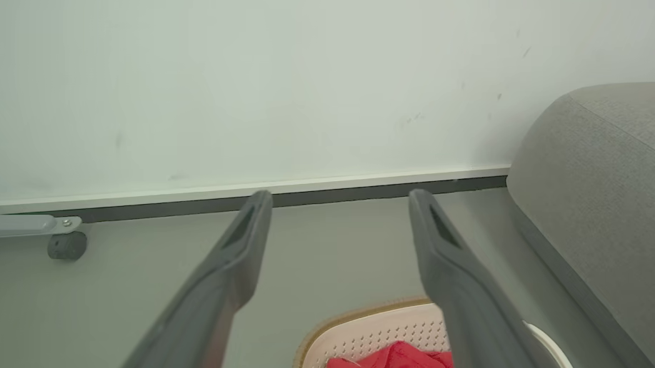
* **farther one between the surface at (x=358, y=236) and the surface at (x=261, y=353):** surface at (x=358, y=236)
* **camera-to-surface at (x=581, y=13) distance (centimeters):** 63
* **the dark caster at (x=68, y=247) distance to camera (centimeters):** 62
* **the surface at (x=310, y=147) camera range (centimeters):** 71
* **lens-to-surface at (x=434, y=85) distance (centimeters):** 67
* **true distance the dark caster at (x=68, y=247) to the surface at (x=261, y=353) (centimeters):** 40
